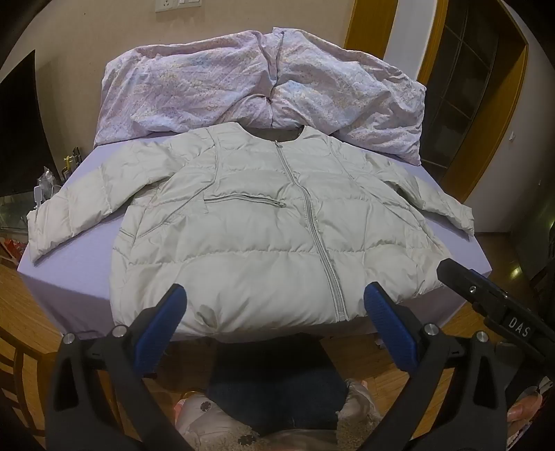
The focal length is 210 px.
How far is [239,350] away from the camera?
1.275ft

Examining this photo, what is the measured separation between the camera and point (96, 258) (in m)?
0.248

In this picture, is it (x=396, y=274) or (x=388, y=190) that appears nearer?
(x=396, y=274)

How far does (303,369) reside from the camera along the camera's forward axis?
1.171 ft

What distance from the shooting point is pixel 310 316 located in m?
0.217

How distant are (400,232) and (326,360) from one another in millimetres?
307

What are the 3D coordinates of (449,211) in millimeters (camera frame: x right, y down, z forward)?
(466, -45, 433)

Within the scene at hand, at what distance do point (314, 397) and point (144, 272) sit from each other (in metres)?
0.354

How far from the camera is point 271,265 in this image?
0.246 meters

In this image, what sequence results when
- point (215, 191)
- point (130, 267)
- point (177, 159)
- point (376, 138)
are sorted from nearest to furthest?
point (130, 267), point (215, 191), point (177, 159), point (376, 138)

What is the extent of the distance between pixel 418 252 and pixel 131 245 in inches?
17.54

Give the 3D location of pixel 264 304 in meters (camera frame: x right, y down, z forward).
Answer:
(-0.012, 0.078, 0.209)

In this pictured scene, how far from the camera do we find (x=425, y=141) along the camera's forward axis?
1108 mm

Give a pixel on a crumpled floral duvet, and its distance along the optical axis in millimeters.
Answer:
[264, 87], 549 millimeters

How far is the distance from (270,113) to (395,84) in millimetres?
479

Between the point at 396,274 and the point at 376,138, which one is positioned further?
the point at 376,138

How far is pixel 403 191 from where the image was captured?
1.484 feet

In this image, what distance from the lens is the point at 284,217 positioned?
1.005 feet

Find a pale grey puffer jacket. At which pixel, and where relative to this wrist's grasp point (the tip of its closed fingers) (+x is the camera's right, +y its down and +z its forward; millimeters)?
(264, 222), offset (-16, -42, 156)

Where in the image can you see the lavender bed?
[80,257]
